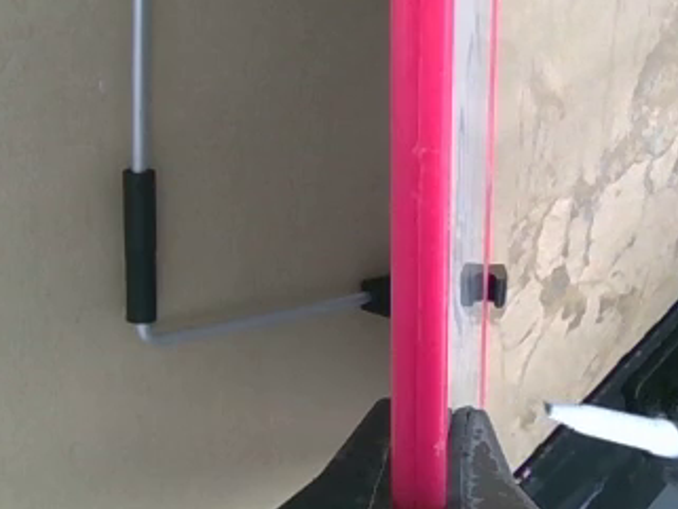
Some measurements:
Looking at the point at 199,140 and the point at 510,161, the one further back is the point at 510,161.
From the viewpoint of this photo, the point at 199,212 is 13.1in away.
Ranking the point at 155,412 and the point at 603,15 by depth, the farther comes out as the point at 603,15.
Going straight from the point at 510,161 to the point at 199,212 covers 6.5in.
